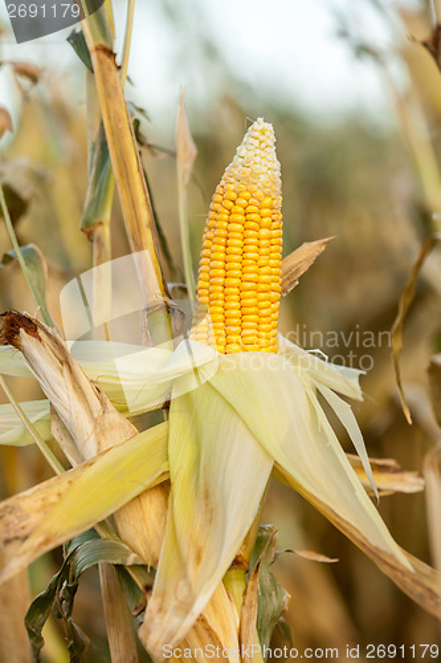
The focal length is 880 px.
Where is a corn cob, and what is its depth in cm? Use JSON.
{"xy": [243, 251], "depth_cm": 53.1}
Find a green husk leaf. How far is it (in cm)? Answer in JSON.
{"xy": [268, 585], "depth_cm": 54.0}
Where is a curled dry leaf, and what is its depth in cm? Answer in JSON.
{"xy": [184, 143], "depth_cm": 64.6}
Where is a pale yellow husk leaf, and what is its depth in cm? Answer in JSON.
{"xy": [203, 508], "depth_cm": 48.2}
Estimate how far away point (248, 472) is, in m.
0.484
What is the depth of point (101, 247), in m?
0.620
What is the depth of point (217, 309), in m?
0.536
